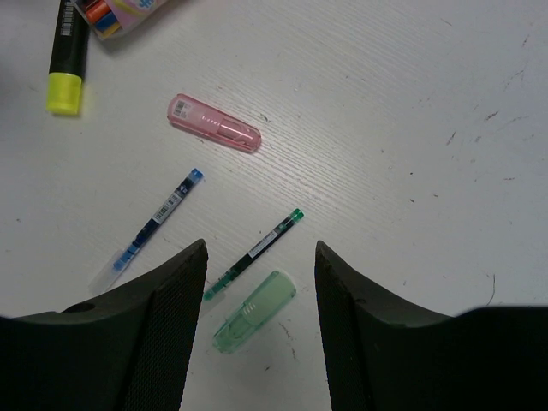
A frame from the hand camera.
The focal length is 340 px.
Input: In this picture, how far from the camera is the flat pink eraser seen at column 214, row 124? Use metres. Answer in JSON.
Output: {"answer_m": 0.293}
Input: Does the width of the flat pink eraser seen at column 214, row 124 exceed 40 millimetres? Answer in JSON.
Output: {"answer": false}
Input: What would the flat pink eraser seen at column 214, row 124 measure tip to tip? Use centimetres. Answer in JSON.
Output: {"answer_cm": 8.6}
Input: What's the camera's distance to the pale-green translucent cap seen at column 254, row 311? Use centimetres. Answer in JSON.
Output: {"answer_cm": 28.2}
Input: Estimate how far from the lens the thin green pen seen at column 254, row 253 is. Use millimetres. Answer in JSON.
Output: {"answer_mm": 290}
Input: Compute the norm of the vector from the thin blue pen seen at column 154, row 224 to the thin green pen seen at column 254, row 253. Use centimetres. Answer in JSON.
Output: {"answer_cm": 9.1}
